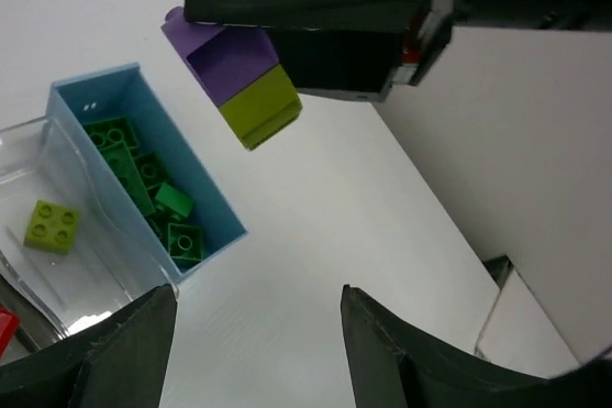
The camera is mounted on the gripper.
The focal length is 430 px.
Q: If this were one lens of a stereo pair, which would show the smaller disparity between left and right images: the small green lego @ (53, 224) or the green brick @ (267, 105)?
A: the small green lego
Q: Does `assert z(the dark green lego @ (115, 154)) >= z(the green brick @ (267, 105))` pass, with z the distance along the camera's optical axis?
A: yes
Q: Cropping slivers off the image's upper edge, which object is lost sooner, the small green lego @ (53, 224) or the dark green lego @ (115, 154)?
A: the dark green lego
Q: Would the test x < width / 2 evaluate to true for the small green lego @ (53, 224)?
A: yes
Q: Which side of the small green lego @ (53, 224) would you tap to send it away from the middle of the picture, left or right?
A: right
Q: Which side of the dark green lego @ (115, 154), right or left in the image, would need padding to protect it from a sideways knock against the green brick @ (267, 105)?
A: right
